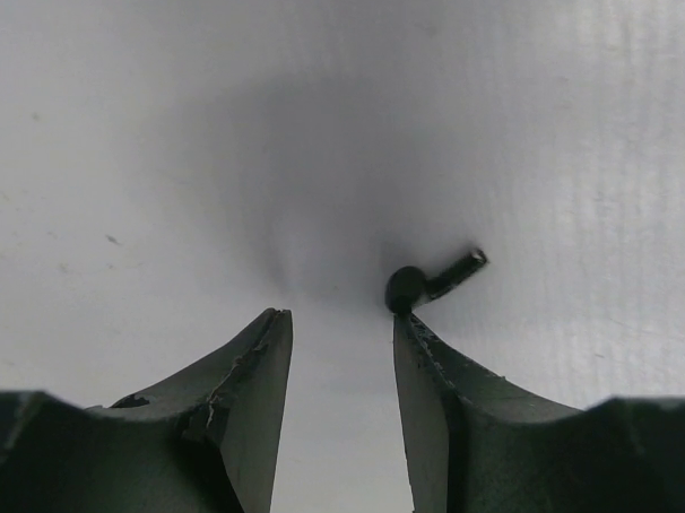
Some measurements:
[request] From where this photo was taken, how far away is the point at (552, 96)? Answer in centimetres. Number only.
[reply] 10.6
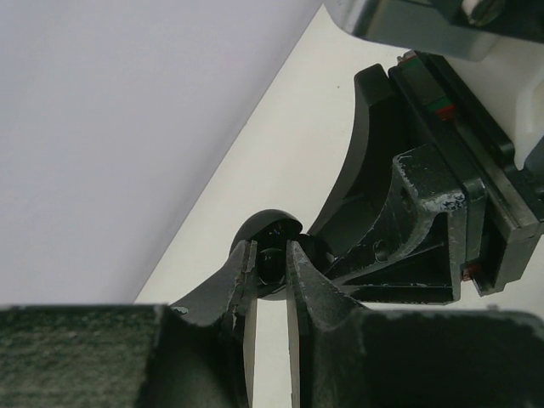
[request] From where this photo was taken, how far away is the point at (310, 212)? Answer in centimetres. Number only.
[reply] 50.5
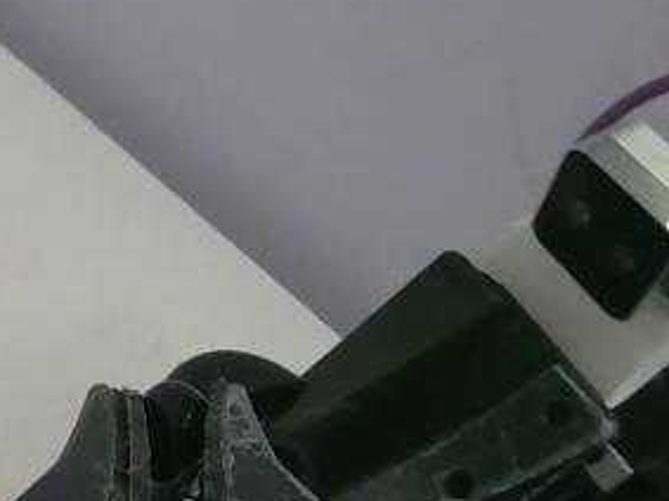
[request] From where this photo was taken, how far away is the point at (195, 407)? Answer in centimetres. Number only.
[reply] 20.3
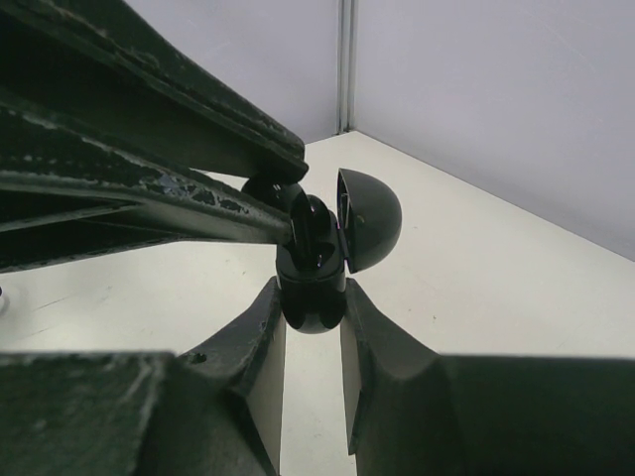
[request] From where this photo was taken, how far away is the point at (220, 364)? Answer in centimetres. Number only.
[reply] 7.1
